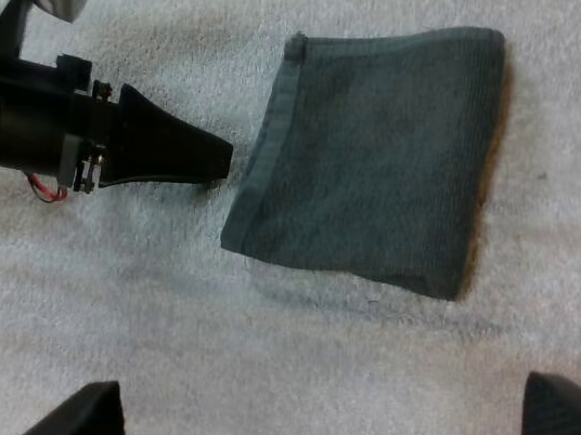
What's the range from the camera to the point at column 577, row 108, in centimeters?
37 centimeters
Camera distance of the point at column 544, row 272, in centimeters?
36 centimeters
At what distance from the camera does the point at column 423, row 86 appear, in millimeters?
408 millimeters
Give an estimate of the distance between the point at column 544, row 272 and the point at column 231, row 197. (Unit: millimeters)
200 millimeters
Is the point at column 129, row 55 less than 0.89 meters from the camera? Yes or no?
Yes
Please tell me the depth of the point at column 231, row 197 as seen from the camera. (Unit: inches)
17 inches
